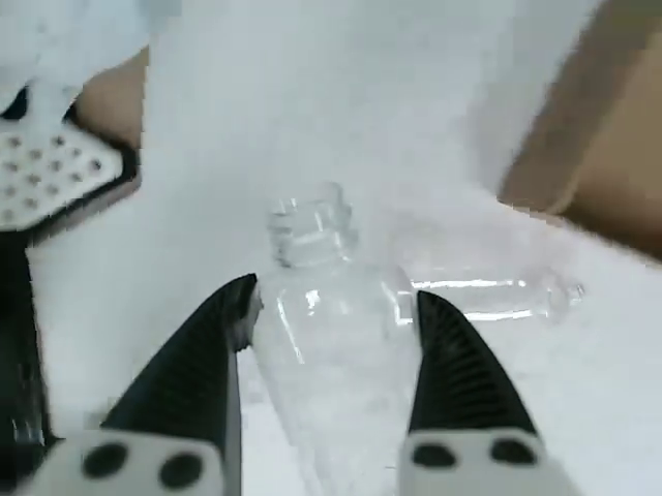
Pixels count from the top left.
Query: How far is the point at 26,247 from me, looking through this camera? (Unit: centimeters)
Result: It's 22.6 cm away.
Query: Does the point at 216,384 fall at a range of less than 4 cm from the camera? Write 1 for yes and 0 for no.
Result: 0
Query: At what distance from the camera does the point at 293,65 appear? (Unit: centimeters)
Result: Close to 22.1 cm.
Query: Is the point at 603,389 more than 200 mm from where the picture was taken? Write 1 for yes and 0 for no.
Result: 1
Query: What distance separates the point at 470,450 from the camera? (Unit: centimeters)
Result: Approximately 7.8 cm.
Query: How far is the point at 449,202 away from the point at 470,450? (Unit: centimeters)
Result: Around 18.1 cm, point to point.
